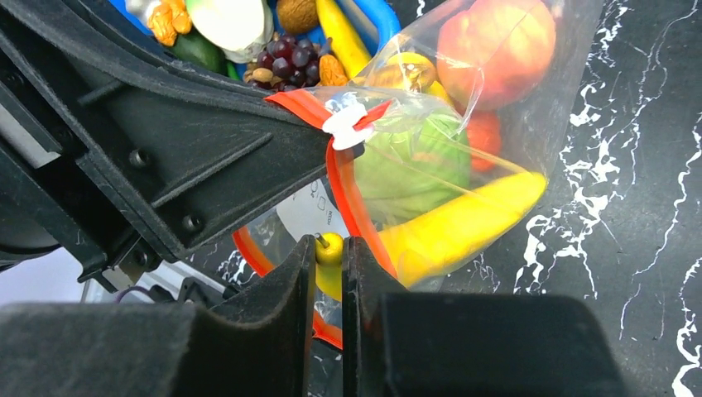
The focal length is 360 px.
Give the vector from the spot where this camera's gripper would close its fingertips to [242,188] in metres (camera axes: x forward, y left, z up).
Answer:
(-0.010, 0.034, 0.023)

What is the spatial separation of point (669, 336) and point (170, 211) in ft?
1.311

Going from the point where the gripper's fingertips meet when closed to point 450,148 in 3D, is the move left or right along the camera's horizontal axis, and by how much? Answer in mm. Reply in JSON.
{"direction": "right", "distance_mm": 69}

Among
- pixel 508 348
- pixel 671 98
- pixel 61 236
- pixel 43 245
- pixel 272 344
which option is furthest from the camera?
pixel 671 98

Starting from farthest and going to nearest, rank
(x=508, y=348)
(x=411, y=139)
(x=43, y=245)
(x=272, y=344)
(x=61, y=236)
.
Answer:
(x=411, y=139) → (x=43, y=245) → (x=61, y=236) → (x=272, y=344) → (x=508, y=348)

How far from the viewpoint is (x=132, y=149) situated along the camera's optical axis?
0.405ft

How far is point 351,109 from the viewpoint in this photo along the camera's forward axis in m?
0.130

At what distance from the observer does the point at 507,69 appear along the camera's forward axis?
237 mm

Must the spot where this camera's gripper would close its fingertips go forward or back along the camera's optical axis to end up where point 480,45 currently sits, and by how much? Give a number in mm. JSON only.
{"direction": "forward", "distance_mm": 87}

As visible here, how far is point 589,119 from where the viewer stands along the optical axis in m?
0.338

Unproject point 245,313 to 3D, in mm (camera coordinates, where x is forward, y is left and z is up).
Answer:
(73, 22, -23)

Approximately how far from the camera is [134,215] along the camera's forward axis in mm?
122

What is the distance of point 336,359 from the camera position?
1.407 ft

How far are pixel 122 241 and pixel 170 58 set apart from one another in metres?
0.071

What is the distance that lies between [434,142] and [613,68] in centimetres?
24.4

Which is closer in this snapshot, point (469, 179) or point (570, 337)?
point (570, 337)

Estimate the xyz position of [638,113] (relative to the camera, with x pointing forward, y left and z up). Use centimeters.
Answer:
(32.3, -26.1, 8.1)

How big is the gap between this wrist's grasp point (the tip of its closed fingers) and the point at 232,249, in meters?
0.384

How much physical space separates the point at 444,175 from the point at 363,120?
4.18 inches

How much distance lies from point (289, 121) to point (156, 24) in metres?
0.409

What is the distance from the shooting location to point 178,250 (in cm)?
12.9

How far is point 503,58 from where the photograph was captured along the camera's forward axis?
0.773 ft

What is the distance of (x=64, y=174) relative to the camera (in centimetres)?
11.4

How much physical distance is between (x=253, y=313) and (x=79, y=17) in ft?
0.361

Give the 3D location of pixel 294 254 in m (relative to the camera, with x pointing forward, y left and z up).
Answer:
(0.122, 0.019, -0.018)

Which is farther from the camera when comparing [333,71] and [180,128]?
[333,71]

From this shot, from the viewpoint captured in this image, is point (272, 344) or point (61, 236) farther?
point (61, 236)
